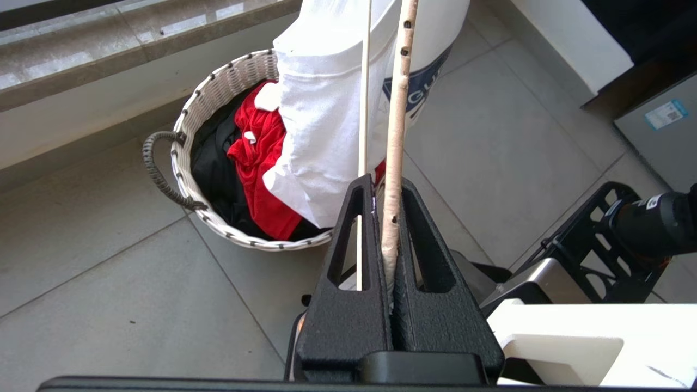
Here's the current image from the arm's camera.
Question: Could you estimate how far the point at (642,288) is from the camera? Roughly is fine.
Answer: 51cm or so.

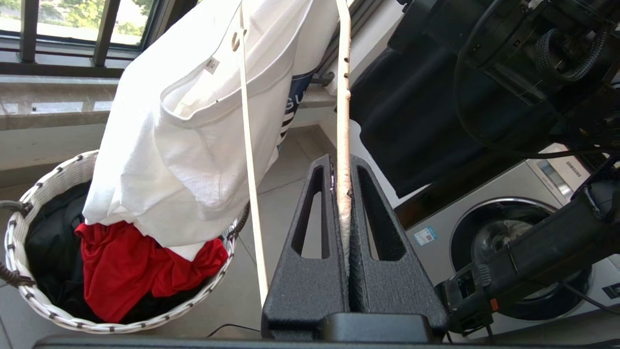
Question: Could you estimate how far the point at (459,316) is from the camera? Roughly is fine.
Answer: 55cm or so.

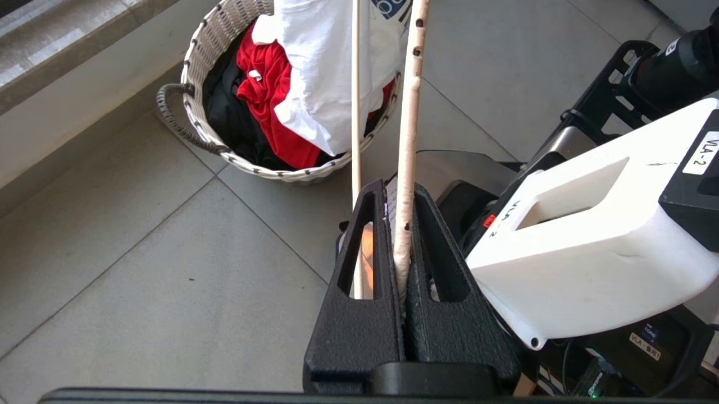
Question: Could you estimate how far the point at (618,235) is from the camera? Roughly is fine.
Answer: 24cm or so.

